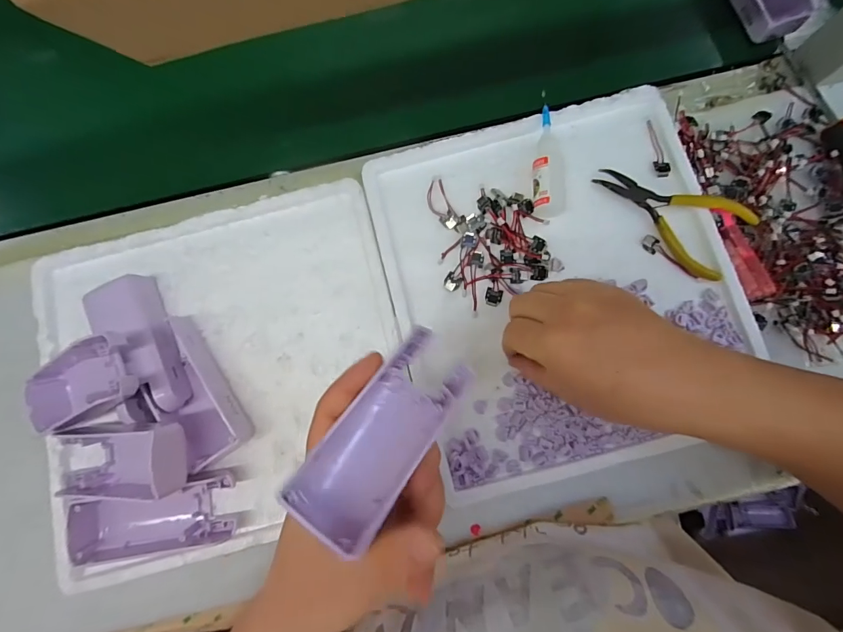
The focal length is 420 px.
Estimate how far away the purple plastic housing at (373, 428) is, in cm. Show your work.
Edges: (464, 368), (324, 544)
Actual span ≈ 11.4 cm
Span in pixels = √((464 - 324)² + (544 - 368)²) = 225 px
Depth = focal length · actual span / span in pixels = 420 · 11.4 / 225 = 21.3 cm
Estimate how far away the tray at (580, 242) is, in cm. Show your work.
Edges: (521, 118), (612, 466)
Actual span ≈ 27.4 cm
Span in pixels = √((612 - 521)² + (466 - 118)²) = 360 px
Depth = focal length · actual span / span in pixels = 420 · 27.4 / 360 = 32.0 cm
